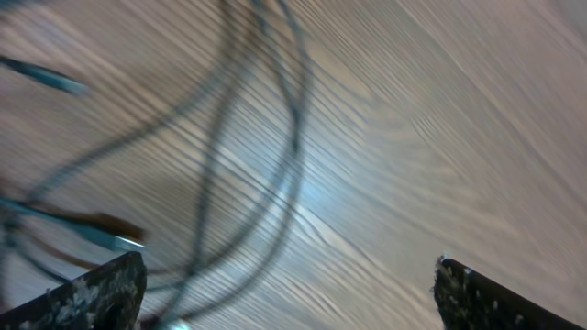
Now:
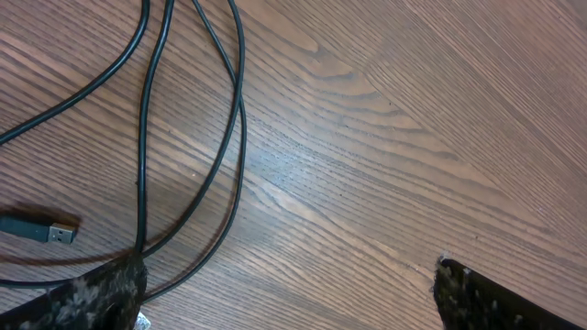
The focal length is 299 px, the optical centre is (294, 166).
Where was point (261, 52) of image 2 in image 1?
[323, 97]
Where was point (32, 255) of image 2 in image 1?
[101, 263]
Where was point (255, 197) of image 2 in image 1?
[303, 230]
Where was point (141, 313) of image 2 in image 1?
[185, 328]
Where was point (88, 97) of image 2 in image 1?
[168, 124]
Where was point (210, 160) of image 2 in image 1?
[264, 190]
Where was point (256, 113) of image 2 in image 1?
[312, 151]
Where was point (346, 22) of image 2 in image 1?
[399, 74]
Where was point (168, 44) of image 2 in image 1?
[243, 83]
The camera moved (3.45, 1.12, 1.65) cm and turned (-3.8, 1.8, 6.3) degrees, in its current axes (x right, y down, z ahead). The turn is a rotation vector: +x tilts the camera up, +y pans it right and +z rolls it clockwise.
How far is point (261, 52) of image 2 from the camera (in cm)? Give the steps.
Match in image 1: (323, 97)
Lens distortion: small
Without the rotation = (323, 97) rotated by (3.8, -1.8, -6.3) degrees = (305, 74)
Parallax in x = 305 - 261 = 44 px
Pixels from centre = 305 - 294 = 11 px
Depth = (focal length × move right - pixels from centre × move ahead) / parallax = (299 × 3.45 - 11 × 1.65) / 44 = (1031.55 - 18.15) / 44 = 1013.4 / 44 = 23.0 cm
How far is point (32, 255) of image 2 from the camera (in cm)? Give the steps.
Match in image 1: (101, 263)
Lens distortion: small
Without the rotation = (101, 263) rotated by (3.8, -1.8, -6.3) degrees = (103, 264)
Parallax in x = 103 - 32 = 71 px
Pixels from centre = 103 - 294 = -191 px
Depth = (focal length × move right - pixels from centre × move ahead) / parallax = (299 × 3.45 - (-191) × 1.65) / 71 = (1031.55 - (-315.15)) / 71 = 1346.7 / 71 = 19.0 cm
